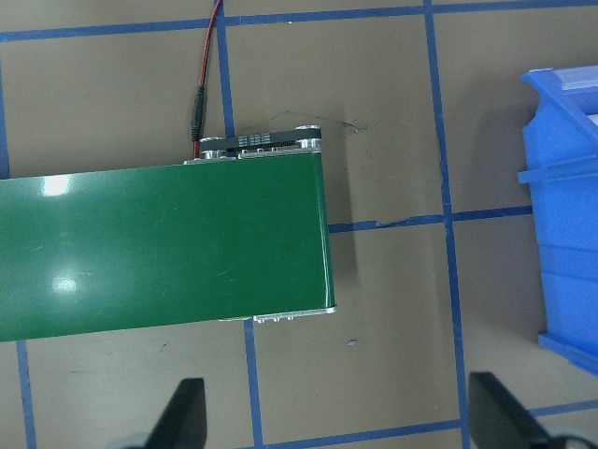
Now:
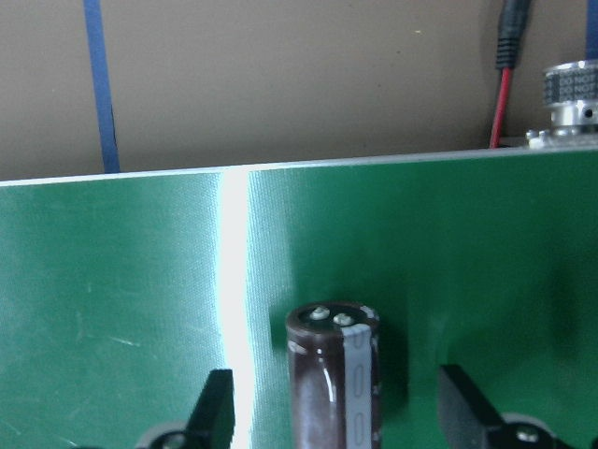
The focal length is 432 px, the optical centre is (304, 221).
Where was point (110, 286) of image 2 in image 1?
[13, 229]
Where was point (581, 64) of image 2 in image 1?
[207, 138]
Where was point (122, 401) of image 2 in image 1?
[17, 285]
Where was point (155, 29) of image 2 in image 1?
[33, 118]
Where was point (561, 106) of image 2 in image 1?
[203, 153]
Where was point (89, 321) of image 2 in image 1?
[0, 247]
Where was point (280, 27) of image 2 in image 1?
[99, 120]
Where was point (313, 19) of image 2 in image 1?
[114, 118]
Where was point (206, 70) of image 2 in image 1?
[61, 138]
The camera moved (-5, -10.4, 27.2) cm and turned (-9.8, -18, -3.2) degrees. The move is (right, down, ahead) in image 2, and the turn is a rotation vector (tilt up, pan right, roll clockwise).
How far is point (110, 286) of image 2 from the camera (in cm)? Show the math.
In image 1: (13, 229)
Lens distortion: small
With the camera's turn undone = (13, 229) rotated by (9.8, 18, 3.2) degrees = (180, 147)
Parallax in y = 147 - 286 = -139 px
Pixels from centre = 147 - 221 = -74 px
Depth = (focal length * move down - pixels from centre * move ahead) / parallax = (432 * (-10.4) - (-74) * 27.2) / (-139) = (-4492.8 - (-2012.8)) / (-139) = -2480 / (-139) = 17.8 cm
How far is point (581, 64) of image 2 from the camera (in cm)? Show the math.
In image 1: (207, 138)
Lens distortion: small
With the camera's turn undone = (207, 138) rotated by (9.8, 18, 3.2) degrees = (350, 58)
Parallax in x = 350 - 581 = -231 px
Pixels from centre = 350 - 304 = 46 px
Depth = (focal length * move right - pixels from centre * move ahead) / parallax = (432 * (-5) - 46 * 27.2) / (-231) = (-2160 - 1251.2) / (-231) = -3411.2 / (-231) = 14.8 cm
